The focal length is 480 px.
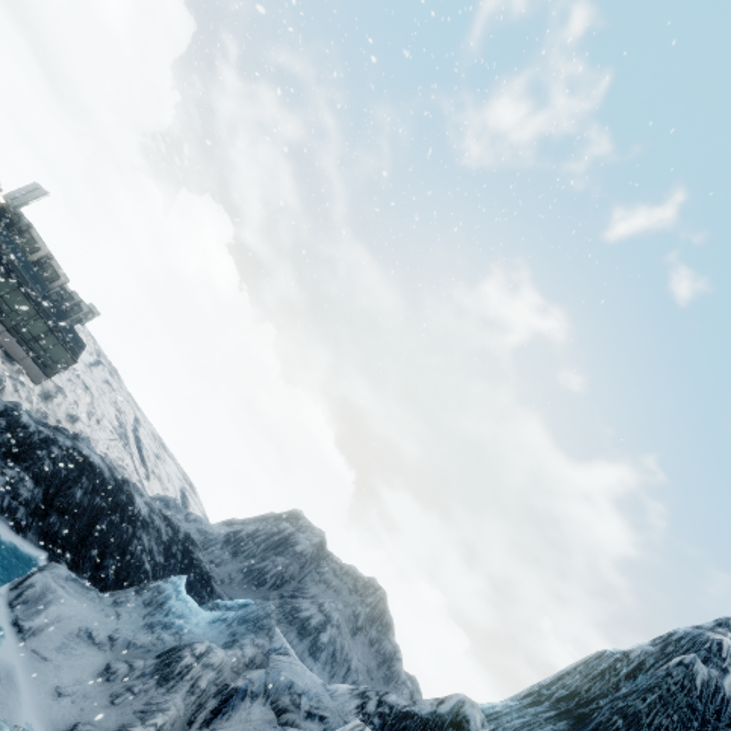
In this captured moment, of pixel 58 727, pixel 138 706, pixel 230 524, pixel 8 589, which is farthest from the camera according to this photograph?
pixel 230 524

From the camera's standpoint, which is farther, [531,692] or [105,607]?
[531,692]

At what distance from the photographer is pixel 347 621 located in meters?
33.8

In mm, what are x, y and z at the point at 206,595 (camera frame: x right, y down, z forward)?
(-8602, 12454, 24541)

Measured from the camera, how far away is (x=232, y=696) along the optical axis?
10876 millimetres

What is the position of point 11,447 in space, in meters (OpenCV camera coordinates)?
(-11.86, 2.79, 15.28)

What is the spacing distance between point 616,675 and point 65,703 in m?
19.4

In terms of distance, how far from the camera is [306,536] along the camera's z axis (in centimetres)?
3781

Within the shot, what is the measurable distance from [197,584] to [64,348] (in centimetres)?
1534

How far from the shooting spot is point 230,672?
11.6 meters

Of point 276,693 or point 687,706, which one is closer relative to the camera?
point 276,693

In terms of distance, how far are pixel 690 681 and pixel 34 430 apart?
82.9 feet

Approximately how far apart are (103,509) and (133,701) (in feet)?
32.7

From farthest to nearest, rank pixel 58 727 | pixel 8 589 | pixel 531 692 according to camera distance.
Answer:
1. pixel 531 692
2. pixel 8 589
3. pixel 58 727

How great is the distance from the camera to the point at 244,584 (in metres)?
32.0

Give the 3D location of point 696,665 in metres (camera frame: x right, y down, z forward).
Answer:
(12.24, 11.23, 17.85)

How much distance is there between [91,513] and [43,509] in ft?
8.03

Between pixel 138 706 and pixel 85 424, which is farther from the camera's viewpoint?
pixel 85 424

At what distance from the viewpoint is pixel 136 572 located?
761 inches

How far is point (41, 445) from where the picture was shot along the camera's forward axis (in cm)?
1625

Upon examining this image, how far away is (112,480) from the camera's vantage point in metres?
19.4

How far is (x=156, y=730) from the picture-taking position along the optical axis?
31.4 ft

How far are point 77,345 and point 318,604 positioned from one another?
2180 cm
